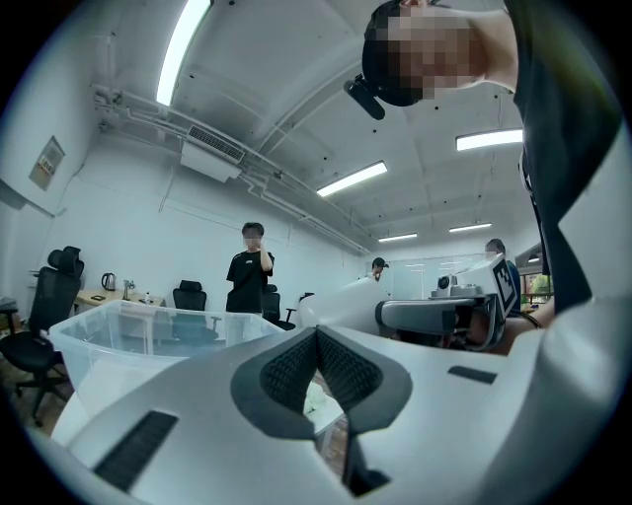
which of the bystander at (251,272) and the point at (204,196) does the camera see from farther away point at (204,196)
which of the point at (216,172) and the point at (387,231) does the camera see from farther away point at (387,231)
which of the point at (402,252) and the point at (293,135) does the camera see from farther away point at (402,252)
which of the point at (411,249) and the point at (349,122) does the camera see from farther away point at (411,249)
What is the direct line distance between the bystander at (251,272) and the point at (216,172), in metres? Number only. 1.96
Distance, the point at (349,122) to the point at (387,231), in metres? Number only. 4.34
The point at (293,135) and the point at (402,252): distance, in metres? Number only. 5.13
